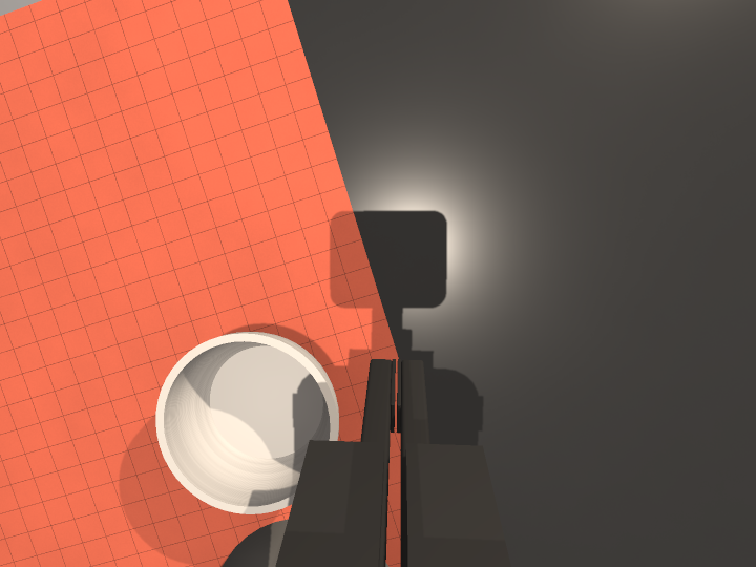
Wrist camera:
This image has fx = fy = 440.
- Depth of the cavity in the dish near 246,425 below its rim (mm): 28 mm
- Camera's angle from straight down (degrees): 5°
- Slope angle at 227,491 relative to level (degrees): 82°
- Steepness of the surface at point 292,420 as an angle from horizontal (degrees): 0°
